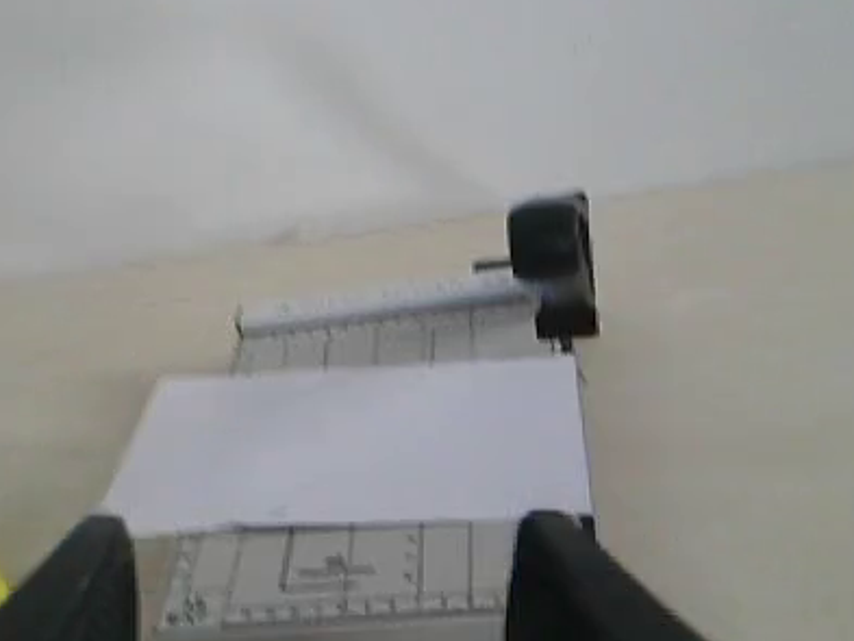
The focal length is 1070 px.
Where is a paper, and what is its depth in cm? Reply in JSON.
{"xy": [457, 440], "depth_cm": 49.3}
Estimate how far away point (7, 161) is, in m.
0.761
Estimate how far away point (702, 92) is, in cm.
65.6
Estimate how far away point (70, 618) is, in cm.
9.2
